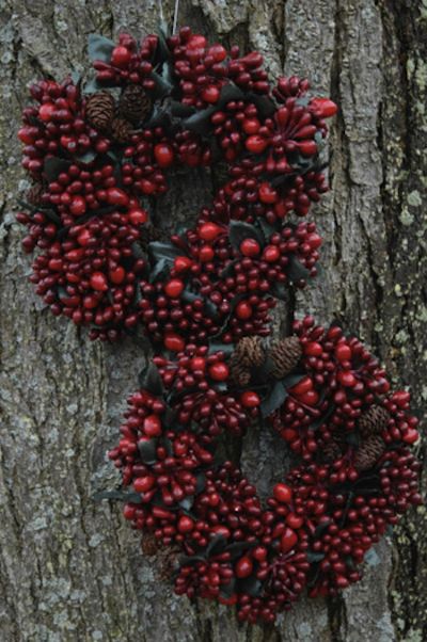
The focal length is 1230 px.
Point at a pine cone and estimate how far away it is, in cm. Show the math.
Pixel: (285, 356)
Opposite edges: (275, 378), (294, 337)
Apparent size = sqrt((294 - 275)**2 + (378 - 337)**2) = 45 px
True size ~ 2.6 cm
Depth = focal length * true size / apparent size = 1230 * 2.6 / 45 = 71.1 cm
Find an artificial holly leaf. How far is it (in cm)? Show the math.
Pixel: (117, 496)
Opposite edges: (92, 495), (141, 498)
Apparent size = sqrt((141 - 92)**2 + (498 - 495)**2) = 49 px
True size ~ 2.8 cm
Depth = focal length * true size / apparent size = 1230 * 2.8 / 49 = 70.3 cm
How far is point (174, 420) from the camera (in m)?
0.706
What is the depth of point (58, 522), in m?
0.741
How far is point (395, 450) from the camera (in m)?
0.735
